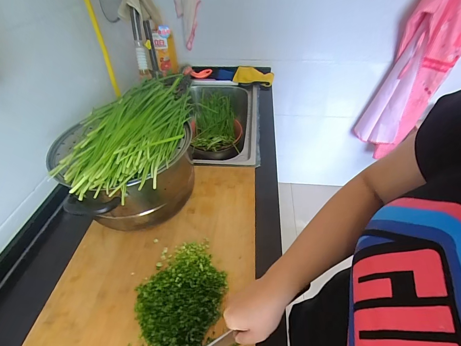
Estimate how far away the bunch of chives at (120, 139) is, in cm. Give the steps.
Edges: (169, 75), (81, 200)
True span ~ 32.8 cm
Span in pixels = sqrt((169 - 81)**2 + (200 - 75)**2) = 153 px
Focal length ~ 240 px
Depth = focal length * true span / span in pixels = 240 * 32.8 / 153 = 51.5 cm
